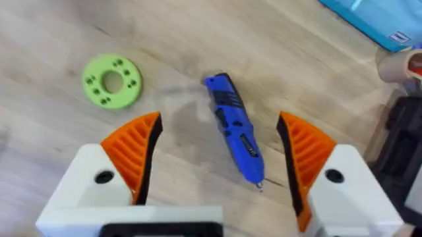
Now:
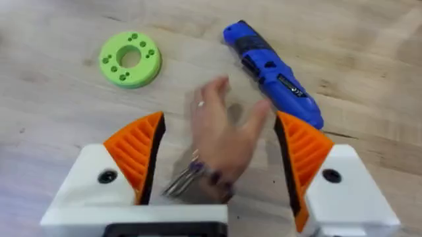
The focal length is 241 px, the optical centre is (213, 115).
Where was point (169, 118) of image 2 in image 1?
hidden
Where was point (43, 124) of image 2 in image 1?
out of view
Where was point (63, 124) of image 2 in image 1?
[2, 177]
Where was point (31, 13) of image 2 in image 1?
out of view
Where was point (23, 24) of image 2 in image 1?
out of view
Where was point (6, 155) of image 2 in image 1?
out of view
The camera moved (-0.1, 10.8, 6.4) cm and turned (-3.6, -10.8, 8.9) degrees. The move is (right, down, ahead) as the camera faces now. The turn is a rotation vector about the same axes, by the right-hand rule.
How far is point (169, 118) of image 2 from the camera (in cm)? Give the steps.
Match in image 1: hidden, so can't triangulate
Estimated depth ≈ 39.2 cm
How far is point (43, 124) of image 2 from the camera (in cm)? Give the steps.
Match in image 1: out of view, so can't triangulate
Estimated depth ≈ 40.0 cm
